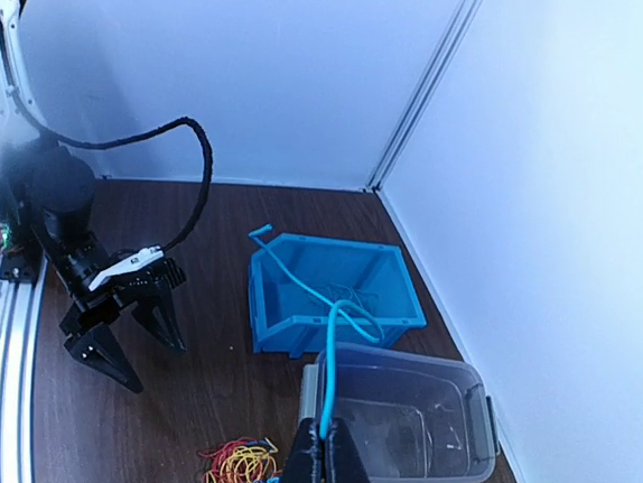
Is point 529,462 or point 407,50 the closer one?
point 529,462

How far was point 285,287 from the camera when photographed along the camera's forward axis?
63.6 centimetres

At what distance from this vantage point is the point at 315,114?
2.532ft

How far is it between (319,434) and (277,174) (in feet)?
2.67

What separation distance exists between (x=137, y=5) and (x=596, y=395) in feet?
3.10

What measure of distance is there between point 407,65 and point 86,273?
71.4 cm

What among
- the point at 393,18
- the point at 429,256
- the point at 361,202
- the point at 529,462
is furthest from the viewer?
the point at 361,202

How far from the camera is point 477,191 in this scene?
2.245 ft

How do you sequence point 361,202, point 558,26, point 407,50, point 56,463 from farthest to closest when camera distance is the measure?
point 361,202
point 407,50
point 558,26
point 56,463

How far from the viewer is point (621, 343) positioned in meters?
0.41

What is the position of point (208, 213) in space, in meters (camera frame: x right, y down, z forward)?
(-0.211, -0.052, 0.692)

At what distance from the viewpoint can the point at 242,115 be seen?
0.72 meters

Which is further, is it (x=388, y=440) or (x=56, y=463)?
(x=388, y=440)

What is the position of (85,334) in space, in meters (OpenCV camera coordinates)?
(-0.209, 0.084, 0.287)

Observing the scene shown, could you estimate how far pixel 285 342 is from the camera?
520mm

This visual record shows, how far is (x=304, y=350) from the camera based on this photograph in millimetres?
531

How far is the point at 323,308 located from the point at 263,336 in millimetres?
167

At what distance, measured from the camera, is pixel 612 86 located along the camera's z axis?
0.41 meters

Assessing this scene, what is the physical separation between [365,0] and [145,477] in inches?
32.23

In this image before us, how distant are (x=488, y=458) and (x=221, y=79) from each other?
0.74m

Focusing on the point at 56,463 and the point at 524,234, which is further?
the point at 524,234

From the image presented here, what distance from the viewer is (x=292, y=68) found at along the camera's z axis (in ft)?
2.21

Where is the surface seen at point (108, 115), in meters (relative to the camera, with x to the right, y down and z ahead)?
(-0.405, -0.237, 0.617)
